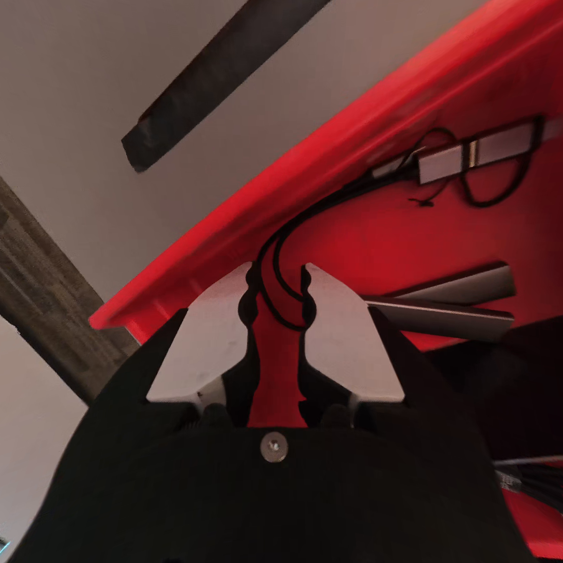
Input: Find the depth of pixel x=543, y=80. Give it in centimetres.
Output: 10.4 cm.
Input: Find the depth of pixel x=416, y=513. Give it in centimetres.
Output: 4.1 cm.
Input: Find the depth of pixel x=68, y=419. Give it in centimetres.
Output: 179.5 cm.
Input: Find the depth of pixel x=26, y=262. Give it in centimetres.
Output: 143.7 cm.
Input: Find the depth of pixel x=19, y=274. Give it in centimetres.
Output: 150.5 cm.
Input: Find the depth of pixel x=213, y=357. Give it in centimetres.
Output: 7.4 cm.
